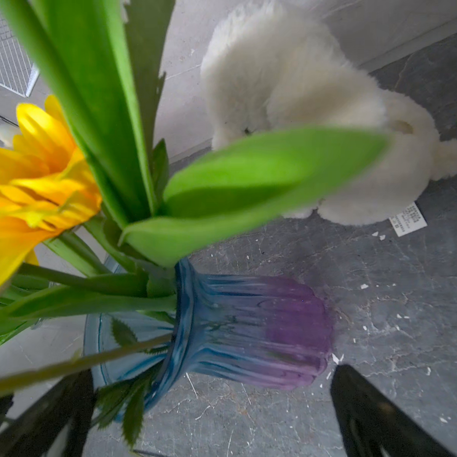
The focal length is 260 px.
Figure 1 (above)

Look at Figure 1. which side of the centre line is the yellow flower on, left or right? left
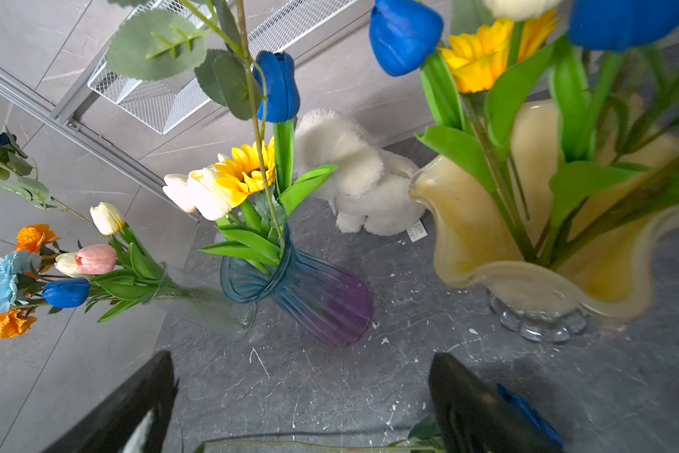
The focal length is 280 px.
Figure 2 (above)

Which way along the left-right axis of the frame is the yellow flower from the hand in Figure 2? right
